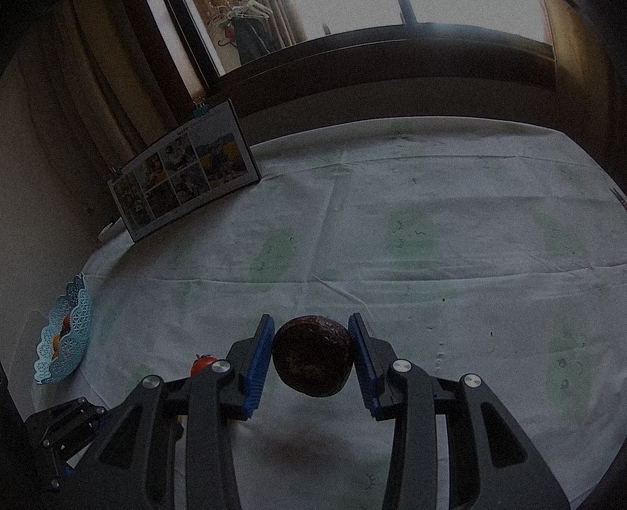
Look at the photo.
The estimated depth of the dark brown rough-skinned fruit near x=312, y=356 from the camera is 10.1 centimeters.
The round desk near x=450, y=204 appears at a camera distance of 19.4 centimeters.
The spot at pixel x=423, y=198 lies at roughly 20.9 centimeters from the camera.
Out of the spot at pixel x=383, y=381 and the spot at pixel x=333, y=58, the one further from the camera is the spot at pixel x=333, y=58.
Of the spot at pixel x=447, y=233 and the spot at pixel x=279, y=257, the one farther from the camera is the spot at pixel x=279, y=257.
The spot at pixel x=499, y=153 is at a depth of 22.3 centimeters.
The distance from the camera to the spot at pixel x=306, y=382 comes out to 9.8 centimeters.
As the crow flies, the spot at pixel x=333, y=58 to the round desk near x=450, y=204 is 55.2 centimeters.
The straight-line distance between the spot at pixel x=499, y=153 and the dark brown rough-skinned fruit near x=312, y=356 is 33.1 centimeters.
